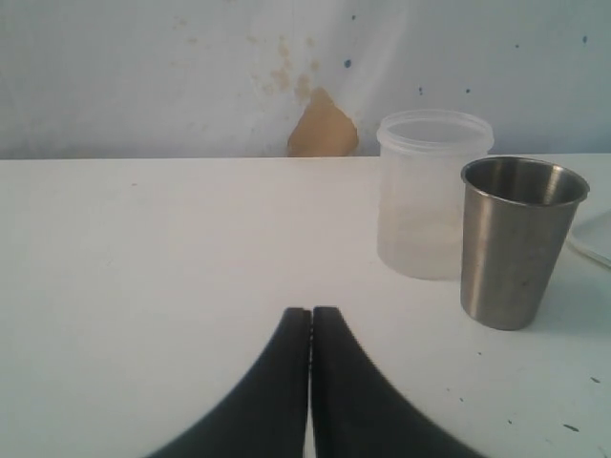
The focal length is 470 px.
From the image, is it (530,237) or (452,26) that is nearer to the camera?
(530,237)

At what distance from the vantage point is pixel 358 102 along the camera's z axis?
0.72 metres

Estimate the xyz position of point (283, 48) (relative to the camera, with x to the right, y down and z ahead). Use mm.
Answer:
(-30, -230, 679)

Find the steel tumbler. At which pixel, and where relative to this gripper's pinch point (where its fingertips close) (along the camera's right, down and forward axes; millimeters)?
(516, 242), offset (143, -8, 204)

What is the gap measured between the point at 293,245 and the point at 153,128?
1.230ft

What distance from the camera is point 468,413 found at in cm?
30.4

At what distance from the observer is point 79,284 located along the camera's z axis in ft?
1.45

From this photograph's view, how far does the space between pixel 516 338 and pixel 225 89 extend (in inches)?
20.68

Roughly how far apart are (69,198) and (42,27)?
0.27m

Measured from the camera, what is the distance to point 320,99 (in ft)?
2.34

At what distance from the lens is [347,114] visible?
28.54 inches

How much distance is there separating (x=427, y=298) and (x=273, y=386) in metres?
0.35

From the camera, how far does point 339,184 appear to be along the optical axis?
0.63 metres

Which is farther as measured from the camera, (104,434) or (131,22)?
(131,22)

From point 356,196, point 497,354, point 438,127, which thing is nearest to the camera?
point 497,354

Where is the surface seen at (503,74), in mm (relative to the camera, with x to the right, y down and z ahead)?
(291, -194, 693)

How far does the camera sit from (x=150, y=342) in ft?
1.22

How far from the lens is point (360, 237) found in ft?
1.65
